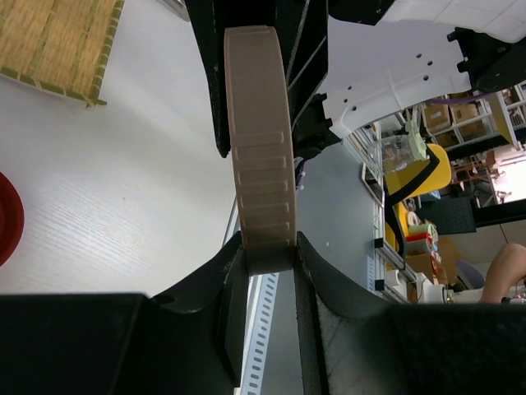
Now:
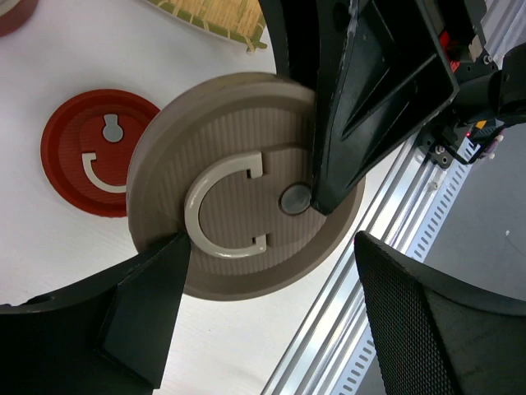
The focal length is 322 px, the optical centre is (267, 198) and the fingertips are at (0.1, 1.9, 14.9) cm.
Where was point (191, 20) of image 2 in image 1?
[19, 78]
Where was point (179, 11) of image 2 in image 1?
[3, 68]
